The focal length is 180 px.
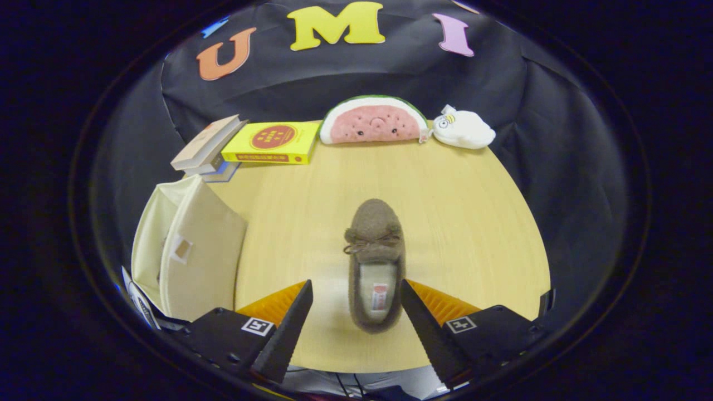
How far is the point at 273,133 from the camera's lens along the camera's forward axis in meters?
0.449

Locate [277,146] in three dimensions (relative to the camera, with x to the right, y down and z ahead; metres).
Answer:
(-0.222, -0.175, 0.416)

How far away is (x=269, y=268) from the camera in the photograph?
26.5cm

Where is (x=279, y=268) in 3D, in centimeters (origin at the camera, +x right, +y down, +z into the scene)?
(-14.1, 12.7, 26.7)

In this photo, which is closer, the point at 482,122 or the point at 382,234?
the point at 382,234

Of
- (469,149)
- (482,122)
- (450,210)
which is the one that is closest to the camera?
(450,210)

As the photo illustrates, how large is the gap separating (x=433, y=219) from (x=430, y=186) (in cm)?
9.5

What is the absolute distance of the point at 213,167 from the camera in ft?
1.215

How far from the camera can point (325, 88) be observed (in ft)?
1.875

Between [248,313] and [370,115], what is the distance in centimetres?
48.7

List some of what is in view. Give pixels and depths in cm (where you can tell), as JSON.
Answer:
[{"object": "wooden table", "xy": [468, 222], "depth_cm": 32.2}, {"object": "watermelon-slice plush", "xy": [374, 121], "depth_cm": 41.9}, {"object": "yellow book", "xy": [272, 143], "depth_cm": 42.1}, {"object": "brown fuzzy moccasin shoe", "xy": [375, 262], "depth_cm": 21.5}, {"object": "cream fabric storage box", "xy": [186, 250]}, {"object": "white plush toy", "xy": [462, 129], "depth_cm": 40.0}]

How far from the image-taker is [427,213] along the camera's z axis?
342 mm

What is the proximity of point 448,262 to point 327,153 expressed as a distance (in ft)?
1.371

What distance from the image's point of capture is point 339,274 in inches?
10.50

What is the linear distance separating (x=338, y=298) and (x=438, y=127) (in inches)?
21.42

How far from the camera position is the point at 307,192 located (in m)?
0.380

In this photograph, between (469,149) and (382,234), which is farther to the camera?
(469,149)

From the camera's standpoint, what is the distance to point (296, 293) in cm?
11.3
